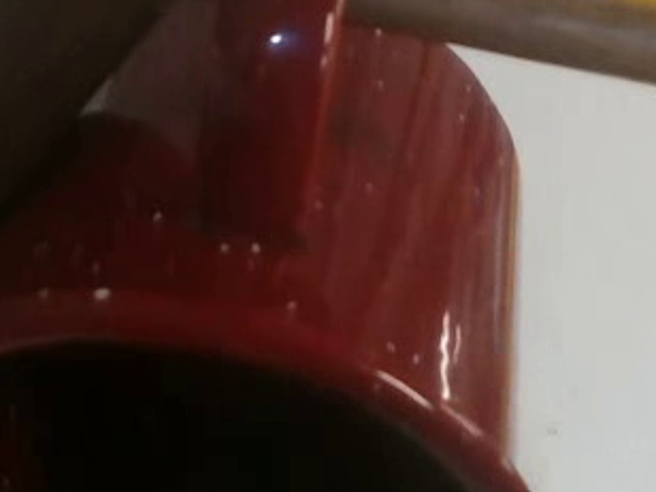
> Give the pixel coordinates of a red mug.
(277, 324)
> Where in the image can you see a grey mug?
No grey mug in view, so I can't say.
